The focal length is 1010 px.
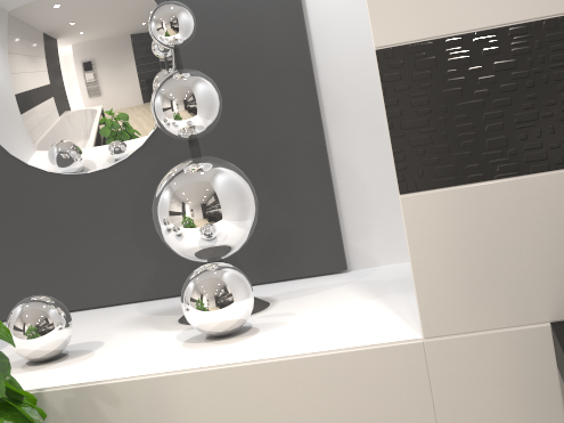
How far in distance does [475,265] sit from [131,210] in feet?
4.07

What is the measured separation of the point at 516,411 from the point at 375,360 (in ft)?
0.92

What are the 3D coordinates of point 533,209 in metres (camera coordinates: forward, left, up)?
(1.88, -0.47, 0.00)

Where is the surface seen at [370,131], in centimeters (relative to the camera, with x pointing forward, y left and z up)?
(275, -24, 22)

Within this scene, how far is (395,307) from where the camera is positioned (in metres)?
2.25

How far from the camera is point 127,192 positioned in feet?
9.35

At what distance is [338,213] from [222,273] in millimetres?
659

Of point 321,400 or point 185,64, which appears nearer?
point 321,400

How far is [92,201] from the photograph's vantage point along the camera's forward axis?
287 cm

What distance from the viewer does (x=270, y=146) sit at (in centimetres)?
277

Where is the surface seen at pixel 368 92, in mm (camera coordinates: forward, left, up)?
(2735, -235, 323)

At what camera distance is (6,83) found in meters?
2.82

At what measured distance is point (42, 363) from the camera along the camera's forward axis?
2318 millimetres

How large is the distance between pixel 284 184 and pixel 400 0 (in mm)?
992

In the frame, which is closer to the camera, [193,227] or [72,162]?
[193,227]

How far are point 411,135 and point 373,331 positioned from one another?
0.43 m

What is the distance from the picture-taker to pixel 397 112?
1.89m

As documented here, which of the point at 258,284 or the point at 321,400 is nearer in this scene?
the point at 321,400

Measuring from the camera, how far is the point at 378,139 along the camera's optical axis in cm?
275

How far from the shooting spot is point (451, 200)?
1897mm

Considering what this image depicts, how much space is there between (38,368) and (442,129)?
1.05 metres

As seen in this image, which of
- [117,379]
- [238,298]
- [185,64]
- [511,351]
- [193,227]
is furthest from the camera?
[185,64]

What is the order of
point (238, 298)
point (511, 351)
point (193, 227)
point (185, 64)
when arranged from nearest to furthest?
point (511, 351)
point (238, 298)
point (193, 227)
point (185, 64)
